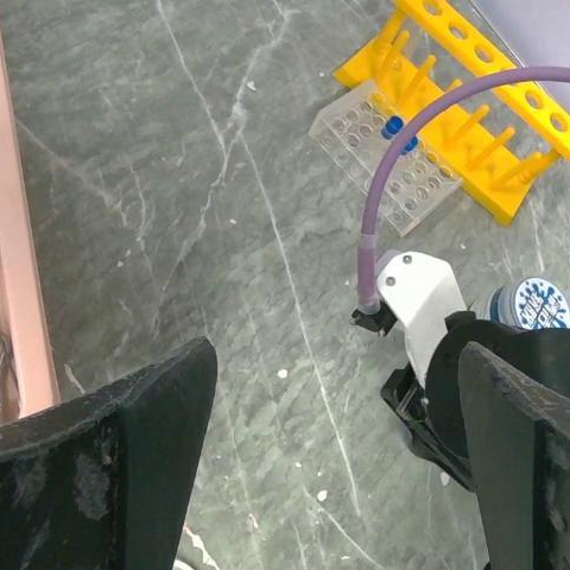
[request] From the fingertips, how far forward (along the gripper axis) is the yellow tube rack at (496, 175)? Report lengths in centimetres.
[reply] 35.5 centimetres
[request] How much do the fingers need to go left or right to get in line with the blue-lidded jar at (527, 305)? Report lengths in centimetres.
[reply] right 14.5 centimetres
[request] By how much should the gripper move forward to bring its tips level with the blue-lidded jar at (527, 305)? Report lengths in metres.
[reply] 0.176 metres
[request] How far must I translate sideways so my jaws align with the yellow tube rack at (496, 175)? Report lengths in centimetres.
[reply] right 15.0 centimetres
